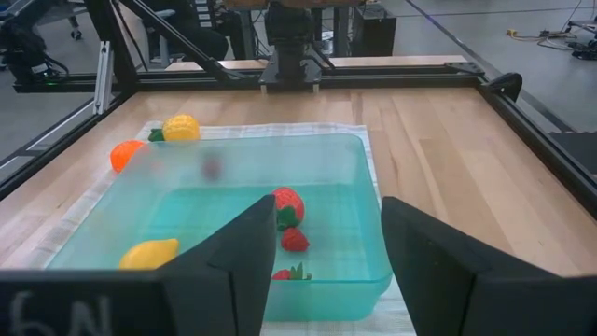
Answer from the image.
To shift the view from the small red strawberry at x=295, y=243 toward the lemon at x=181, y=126, should the camera pan left or right?
A) right
B) left
B)
If the lemon were nudged slightly to the right in the image, would the gap between it and the small red strawberry at x=295, y=243 in the photo shrink?
A) yes
B) no
A)
If the image is read out row by row starting from the top, is the small red strawberry at x=295, y=243 reached before the lemon?
A) no
B) yes
A)
